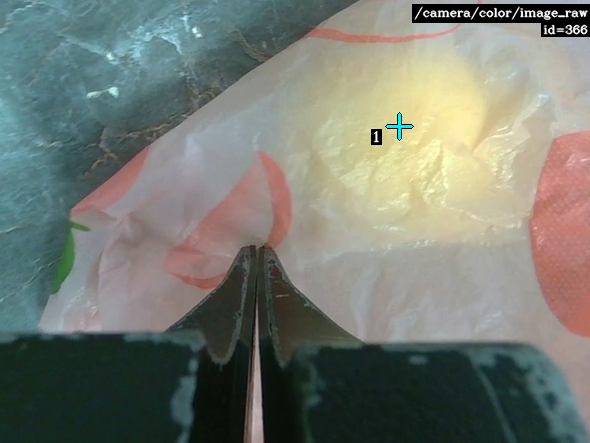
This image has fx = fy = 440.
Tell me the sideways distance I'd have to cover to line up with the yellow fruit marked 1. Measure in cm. right 4.5
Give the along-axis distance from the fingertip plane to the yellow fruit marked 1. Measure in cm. 2.5
